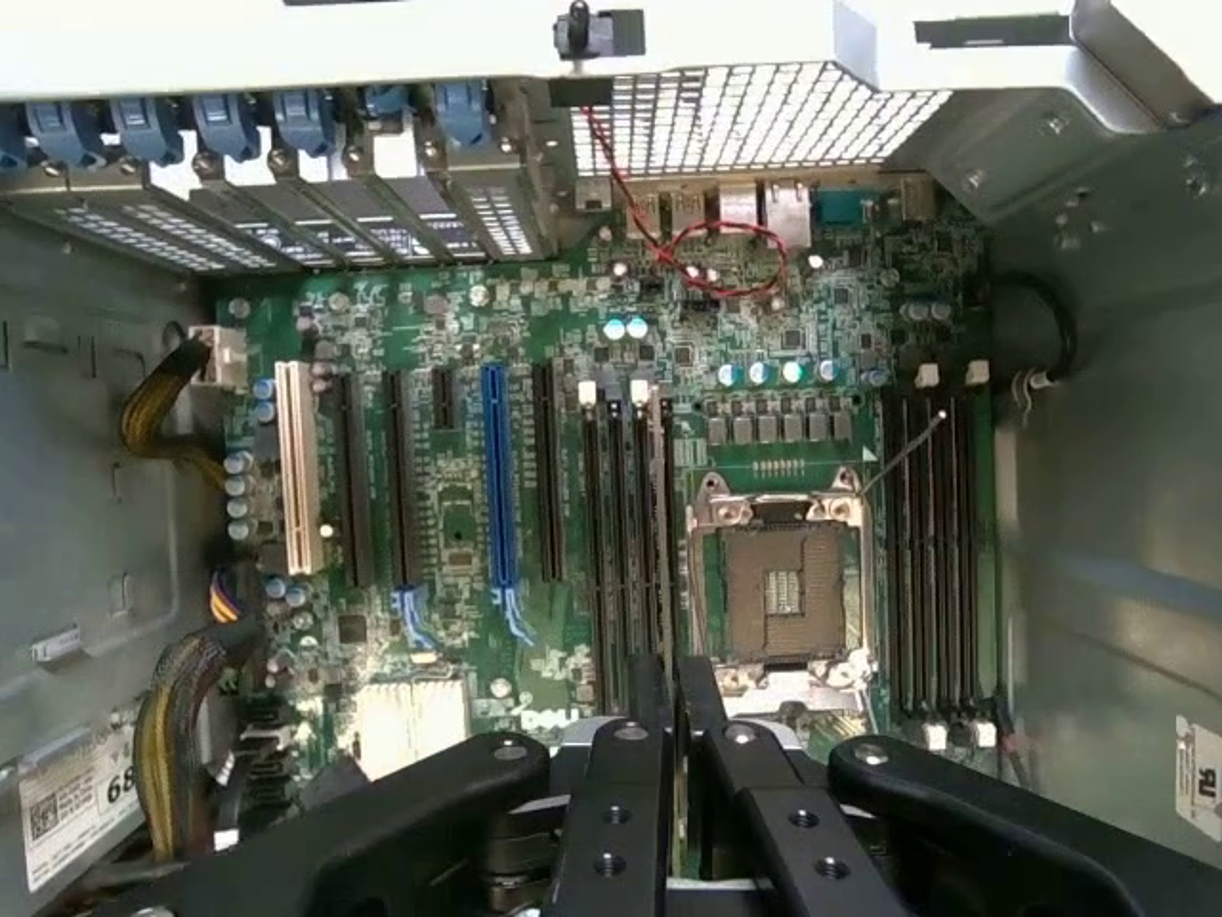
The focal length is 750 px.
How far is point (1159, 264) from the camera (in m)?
0.218
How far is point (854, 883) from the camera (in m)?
0.072
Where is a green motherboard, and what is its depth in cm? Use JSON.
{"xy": [493, 574], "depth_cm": 31.3}
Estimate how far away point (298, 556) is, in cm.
30.5
